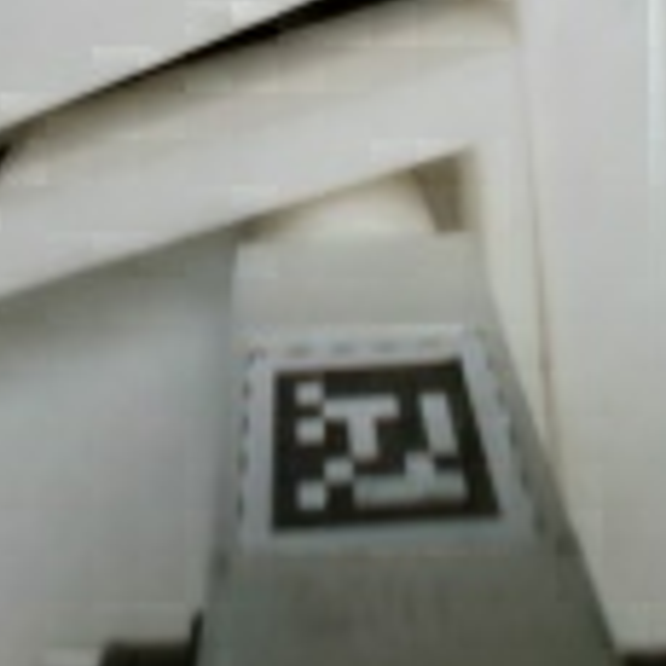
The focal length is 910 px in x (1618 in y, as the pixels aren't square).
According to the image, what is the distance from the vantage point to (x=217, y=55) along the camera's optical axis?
12.6 centimetres

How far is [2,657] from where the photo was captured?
15.3cm

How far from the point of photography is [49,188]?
0.11 m

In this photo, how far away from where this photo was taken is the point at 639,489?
0.13 metres

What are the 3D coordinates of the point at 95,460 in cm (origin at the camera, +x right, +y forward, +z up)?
(-3.8, 14.7, -1.1)

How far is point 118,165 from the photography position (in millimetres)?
114

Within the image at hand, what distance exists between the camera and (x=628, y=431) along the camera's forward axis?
124mm

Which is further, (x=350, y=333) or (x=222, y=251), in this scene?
(x=222, y=251)

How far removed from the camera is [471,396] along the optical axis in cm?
8.3

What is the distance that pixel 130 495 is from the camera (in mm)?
149

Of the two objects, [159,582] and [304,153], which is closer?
[304,153]

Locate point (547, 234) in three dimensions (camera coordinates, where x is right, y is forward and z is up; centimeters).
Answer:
(2.8, 11.8, 0.7)

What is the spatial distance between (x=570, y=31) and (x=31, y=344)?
0.09m

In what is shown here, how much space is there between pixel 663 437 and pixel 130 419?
0.08 metres

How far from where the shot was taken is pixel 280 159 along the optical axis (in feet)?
0.37

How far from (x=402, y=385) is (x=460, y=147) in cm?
3.6

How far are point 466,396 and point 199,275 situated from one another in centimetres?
6.8

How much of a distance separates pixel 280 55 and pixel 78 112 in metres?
0.03

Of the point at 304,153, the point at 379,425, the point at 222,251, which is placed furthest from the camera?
the point at 222,251

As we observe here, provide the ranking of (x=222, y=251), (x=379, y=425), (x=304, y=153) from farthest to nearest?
(x=222, y=251) → (x=304, y=153) → (x=379, y=425)

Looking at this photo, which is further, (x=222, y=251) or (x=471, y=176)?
(x=222, y=251)

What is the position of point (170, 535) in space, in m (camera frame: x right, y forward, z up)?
(-0.026, 0.150, -0.018)
